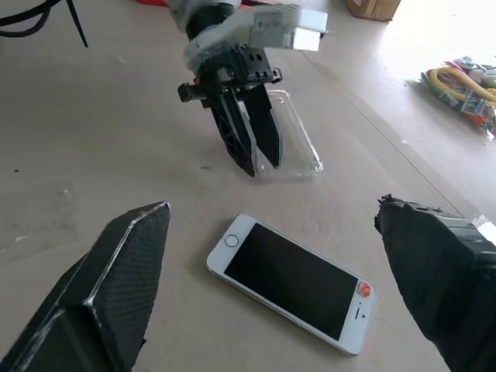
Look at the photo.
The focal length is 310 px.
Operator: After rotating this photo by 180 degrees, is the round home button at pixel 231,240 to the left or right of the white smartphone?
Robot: right
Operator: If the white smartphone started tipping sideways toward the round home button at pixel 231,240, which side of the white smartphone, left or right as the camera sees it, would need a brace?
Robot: left
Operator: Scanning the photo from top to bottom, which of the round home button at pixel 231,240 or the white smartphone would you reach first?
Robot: the round home button
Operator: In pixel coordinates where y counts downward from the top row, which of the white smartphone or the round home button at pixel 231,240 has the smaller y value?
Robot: the round home button
